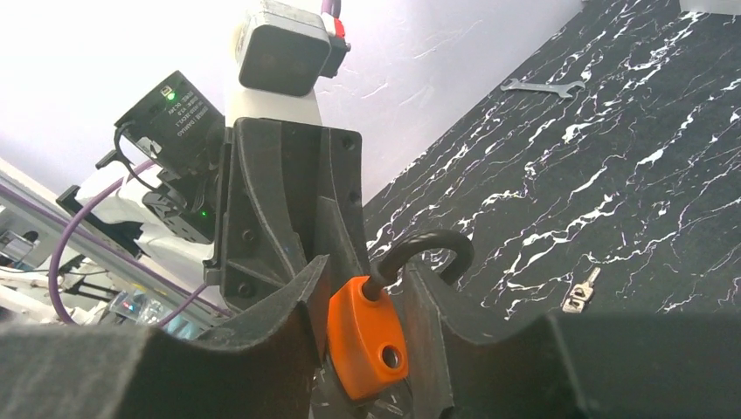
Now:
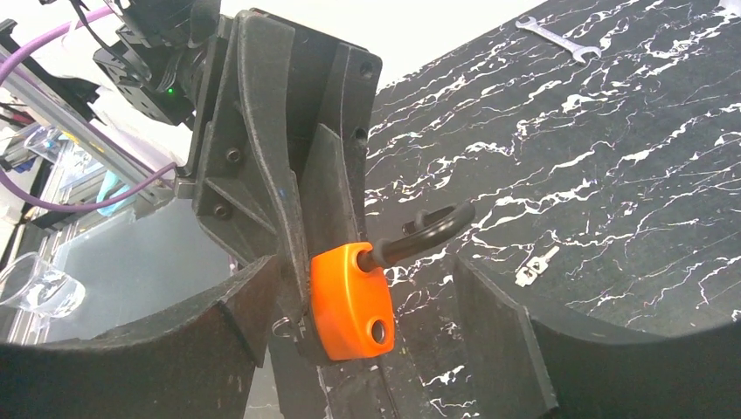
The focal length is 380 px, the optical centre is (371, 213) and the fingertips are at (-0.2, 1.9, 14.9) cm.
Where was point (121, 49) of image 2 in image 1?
[164, 190]
